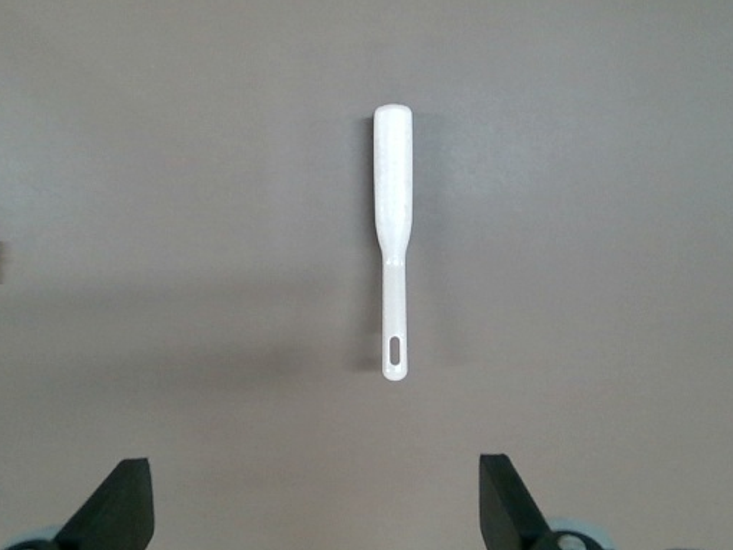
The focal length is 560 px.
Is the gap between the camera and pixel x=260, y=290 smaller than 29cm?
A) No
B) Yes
A
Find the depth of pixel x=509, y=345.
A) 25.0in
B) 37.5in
A
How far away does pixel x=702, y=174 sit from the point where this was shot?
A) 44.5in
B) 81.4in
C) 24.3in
C
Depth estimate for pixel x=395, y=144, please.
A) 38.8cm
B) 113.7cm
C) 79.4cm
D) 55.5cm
D
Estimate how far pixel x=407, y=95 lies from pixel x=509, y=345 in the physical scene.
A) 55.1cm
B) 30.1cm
B
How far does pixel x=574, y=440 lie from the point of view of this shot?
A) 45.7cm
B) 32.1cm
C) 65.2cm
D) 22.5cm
C
